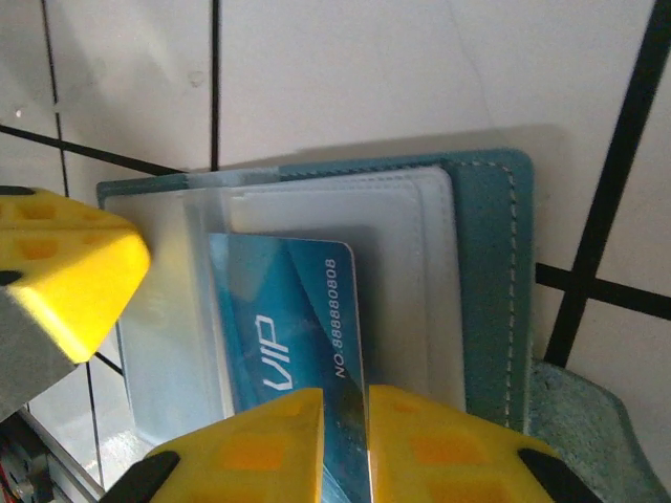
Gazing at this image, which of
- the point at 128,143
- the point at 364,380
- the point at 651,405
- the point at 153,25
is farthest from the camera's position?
the point at 128,143

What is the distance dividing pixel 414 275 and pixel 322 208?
27mm

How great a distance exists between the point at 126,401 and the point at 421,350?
0.551ft

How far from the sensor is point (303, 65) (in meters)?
0.098

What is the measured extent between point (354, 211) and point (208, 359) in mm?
75

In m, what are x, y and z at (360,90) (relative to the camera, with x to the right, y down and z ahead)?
(0.005, -0.036, 0.091)

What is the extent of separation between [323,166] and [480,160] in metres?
0.038

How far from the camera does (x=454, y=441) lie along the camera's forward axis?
6.8 centimetres

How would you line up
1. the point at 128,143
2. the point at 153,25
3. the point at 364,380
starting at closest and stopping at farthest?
1. the point at 364,380
2. the point at 153,25
3. the point at 128,143

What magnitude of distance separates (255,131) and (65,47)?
0.105 metres

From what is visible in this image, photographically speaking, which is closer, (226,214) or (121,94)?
(226,214)

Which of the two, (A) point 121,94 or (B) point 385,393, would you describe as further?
(A) point 121,94

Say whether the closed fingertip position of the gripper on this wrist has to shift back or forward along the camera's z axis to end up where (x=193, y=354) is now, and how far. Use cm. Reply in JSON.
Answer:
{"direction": "forward", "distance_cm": 4.4}

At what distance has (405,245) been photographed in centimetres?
8.5

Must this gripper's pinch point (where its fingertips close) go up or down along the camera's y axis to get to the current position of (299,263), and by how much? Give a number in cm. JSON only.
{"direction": "up", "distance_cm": 3.3}

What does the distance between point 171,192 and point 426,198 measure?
84 mm

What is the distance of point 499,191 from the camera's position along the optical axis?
75 mm

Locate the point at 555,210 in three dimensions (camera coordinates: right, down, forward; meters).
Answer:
(0.040, -0.008, 0.074)

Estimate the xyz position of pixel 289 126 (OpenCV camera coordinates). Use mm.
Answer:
(-11, -33, 104)

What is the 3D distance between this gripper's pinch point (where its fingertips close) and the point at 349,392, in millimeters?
4

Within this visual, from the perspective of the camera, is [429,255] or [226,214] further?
[226,214]

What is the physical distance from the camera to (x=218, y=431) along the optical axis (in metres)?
0.071

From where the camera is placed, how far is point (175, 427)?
0.153 meters

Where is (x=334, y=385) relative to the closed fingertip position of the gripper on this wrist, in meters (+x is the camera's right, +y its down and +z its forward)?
(-0.002, -0.004, 0.004)

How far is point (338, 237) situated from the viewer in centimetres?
9.5

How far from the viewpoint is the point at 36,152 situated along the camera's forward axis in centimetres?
19.2

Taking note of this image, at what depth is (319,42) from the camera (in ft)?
0.309
